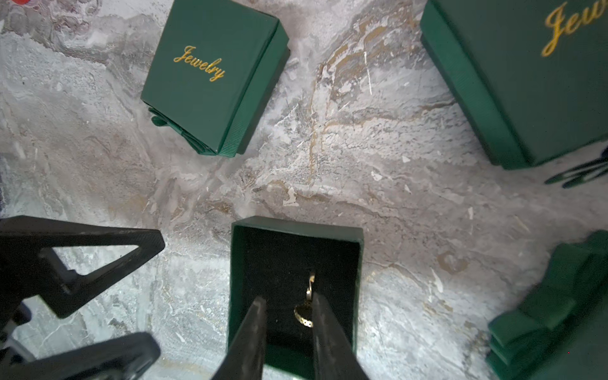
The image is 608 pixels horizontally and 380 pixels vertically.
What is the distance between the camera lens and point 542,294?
0.109 meters

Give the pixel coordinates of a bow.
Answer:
[559, 313]

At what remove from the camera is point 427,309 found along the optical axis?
131 mm

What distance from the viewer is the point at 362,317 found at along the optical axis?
14.3 cm

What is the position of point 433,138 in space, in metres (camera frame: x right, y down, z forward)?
(0.087, -0.028, 0.130)

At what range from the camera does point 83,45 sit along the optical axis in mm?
242

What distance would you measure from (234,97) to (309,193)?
7.8 cm

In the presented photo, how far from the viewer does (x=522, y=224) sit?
116mm

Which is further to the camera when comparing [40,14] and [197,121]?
[40,14]

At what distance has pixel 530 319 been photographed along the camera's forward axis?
105 millimetres

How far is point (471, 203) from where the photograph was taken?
0.124m

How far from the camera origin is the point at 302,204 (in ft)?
0.516

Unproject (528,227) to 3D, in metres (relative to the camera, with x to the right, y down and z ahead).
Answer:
(0.129, 0.020, 0.116)

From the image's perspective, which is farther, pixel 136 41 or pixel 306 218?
pixel 136 41

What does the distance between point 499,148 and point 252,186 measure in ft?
0.490

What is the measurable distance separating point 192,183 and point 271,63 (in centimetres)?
11.6

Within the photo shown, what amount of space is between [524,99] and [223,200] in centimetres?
18.5

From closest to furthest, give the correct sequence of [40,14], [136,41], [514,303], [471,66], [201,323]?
[471,66]
[514,303]
[201,323]
[136,41]
[40,14]
